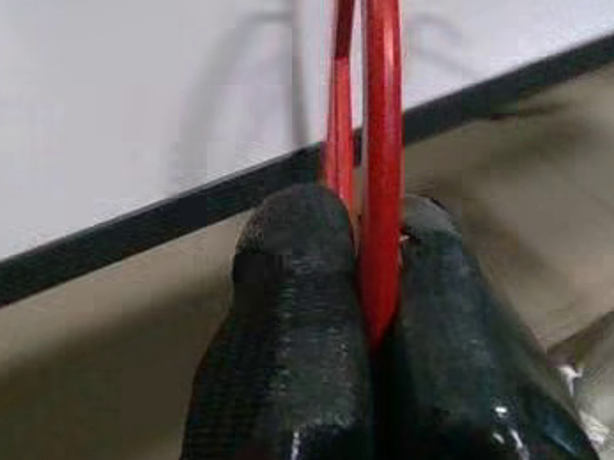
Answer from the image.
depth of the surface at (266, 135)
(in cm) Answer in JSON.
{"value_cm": 21.7}

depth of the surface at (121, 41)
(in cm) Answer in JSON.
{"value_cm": 25.1}

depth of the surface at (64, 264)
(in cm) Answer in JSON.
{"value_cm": 19.5}

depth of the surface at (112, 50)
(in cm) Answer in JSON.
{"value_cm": 24.7}

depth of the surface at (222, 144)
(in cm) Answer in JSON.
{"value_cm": 21.4}

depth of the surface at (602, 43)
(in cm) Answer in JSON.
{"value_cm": 25.3}

